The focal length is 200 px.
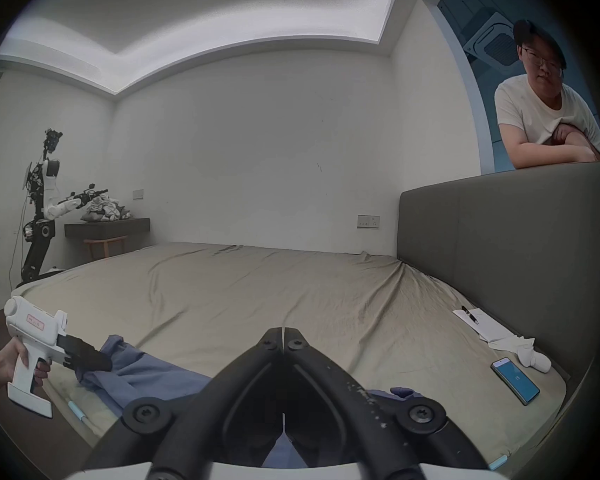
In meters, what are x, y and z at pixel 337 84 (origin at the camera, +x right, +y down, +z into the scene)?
(0.331, -1.296, 1.323)

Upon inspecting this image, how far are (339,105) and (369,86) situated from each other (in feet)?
1.179

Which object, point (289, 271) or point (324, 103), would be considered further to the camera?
point (324, 103)

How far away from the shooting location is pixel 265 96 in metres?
1.373

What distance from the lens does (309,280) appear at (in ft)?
2.887

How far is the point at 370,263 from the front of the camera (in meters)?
1.211

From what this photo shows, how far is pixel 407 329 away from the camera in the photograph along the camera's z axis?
18.62 inches

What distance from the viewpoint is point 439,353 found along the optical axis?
35.2cm

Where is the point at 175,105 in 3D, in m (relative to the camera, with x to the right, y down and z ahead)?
(-1.202, -1.352, 1.408)

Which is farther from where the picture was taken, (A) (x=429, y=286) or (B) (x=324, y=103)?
(B) (x=324, y=103)

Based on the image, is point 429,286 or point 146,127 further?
point 146,127

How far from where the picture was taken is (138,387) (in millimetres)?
205

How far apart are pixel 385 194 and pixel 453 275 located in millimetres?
872

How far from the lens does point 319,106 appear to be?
136.4 centimetres

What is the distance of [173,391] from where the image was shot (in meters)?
0.225

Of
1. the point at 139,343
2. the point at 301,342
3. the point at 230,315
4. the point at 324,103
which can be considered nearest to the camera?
the point at 301,342

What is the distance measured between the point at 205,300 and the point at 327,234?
1.075 metres

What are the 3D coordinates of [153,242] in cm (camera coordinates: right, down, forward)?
(-144.4, 1.8, 162.0)

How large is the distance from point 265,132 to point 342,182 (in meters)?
0.723

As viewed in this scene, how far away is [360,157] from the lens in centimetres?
140.7

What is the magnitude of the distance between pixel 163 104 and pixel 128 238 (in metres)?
1.424

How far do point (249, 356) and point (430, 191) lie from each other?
3.891 ft

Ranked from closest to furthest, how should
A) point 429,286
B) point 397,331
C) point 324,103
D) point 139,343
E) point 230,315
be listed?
point 139,343 → point 397,331 → point 230,315 → point 429,286 → point 324,103
